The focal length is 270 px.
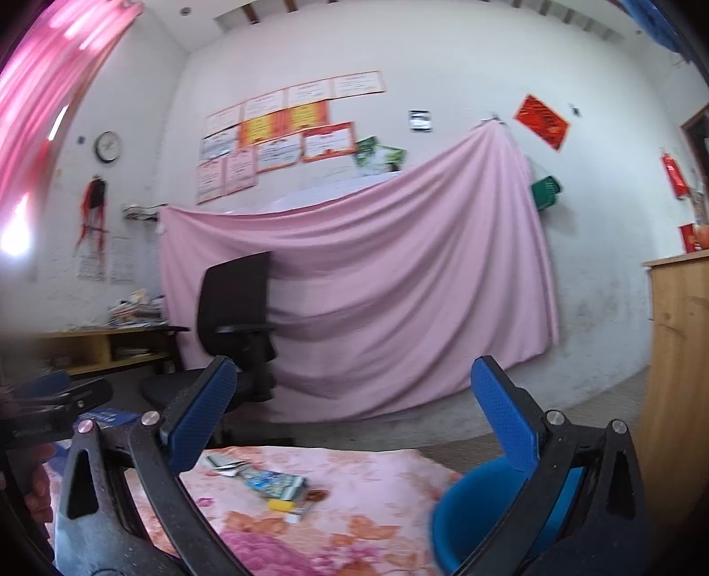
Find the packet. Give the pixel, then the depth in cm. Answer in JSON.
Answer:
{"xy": [276, 483], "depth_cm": 26.8}

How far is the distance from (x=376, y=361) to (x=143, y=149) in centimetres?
191.4

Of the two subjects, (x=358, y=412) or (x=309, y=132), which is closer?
(x=358, y=412)

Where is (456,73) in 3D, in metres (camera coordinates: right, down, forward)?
(0.622, -1.219, 1.150)

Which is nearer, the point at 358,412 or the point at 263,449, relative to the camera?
the point at 263,449

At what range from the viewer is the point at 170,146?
4.594ft

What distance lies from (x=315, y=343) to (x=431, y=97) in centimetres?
137.0

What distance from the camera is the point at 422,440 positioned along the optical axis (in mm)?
1057

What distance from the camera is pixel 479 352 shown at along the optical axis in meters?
0.985

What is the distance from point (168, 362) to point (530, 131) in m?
2.215

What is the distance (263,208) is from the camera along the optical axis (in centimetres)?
124.0

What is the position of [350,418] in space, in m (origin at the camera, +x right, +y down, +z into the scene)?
(0.003, 0.566, 1.034)

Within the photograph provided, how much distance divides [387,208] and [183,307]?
1048mm

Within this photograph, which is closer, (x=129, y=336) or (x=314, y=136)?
(x=129, y=336)

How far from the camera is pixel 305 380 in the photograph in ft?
3.511

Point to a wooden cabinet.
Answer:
(677, 376)

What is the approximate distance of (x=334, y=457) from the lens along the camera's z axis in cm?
35.9

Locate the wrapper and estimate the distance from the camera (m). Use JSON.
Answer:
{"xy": [223, 462], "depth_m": 0.325}

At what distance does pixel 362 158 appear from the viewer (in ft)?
3.897

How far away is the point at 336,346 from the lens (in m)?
1.093
